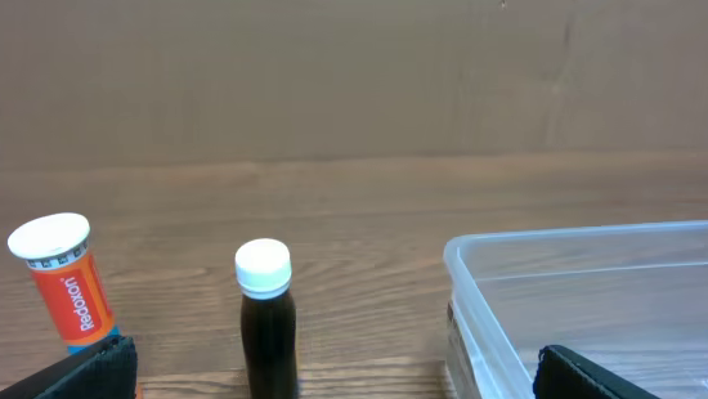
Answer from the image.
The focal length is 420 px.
Prompt: Need the closer of the point at (x=285, y=274) and the point at (x=76, y=95) to the camera.
Response: the point at (x=285, y=274)

Prompt: please estimate depth for the point at (x=516, y=295)
Roughly is fine.
Response: 29 centimeters

Prompt: What distance is there between the point at (x=516, y=295) and the point at (x=101, y=40)? Roughly is fine.
Response: 55 centimeters

Prompt: Estimate how far from the lens the point at (x=58, y=39) is. Roughly is fine.
Response: 51 centimeters

